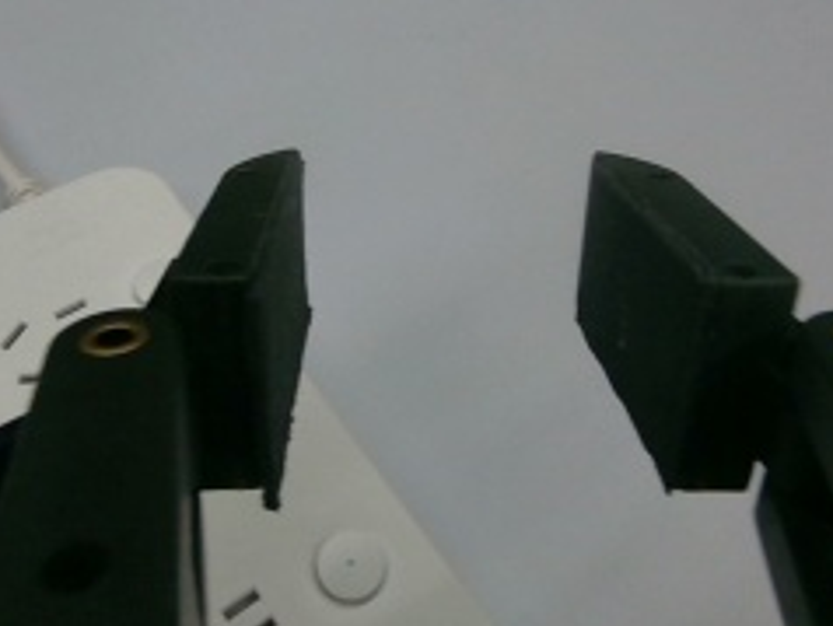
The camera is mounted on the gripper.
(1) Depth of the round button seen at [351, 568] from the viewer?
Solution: 15 centimeters.
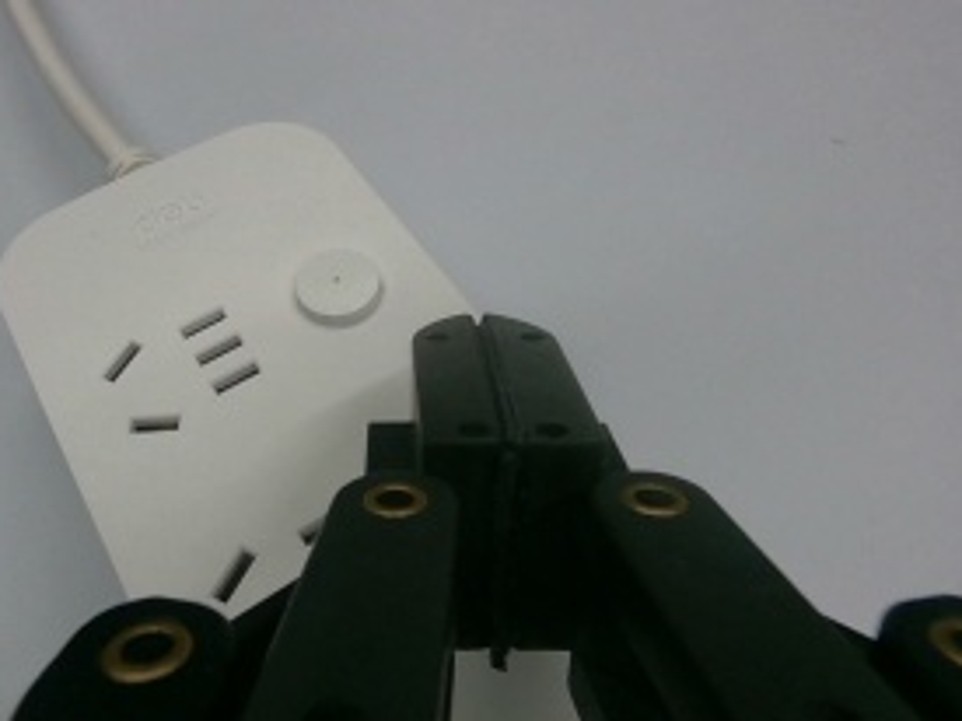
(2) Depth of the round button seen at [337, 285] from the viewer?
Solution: 13 centimeters.
